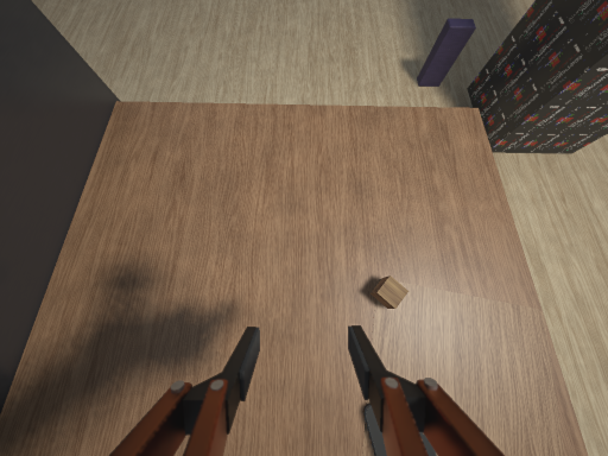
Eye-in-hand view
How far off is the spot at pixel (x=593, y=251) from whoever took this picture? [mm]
988 millimetres.

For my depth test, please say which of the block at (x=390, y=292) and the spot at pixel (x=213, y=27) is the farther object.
The spot at pixel (x=213, y=27).

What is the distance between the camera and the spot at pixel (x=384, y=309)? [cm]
32.6 centimetres.

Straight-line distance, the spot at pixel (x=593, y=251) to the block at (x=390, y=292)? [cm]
135.3 centimetres.

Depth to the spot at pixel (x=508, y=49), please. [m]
1.029 metres.

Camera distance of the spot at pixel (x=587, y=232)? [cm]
101.6 centimetres.

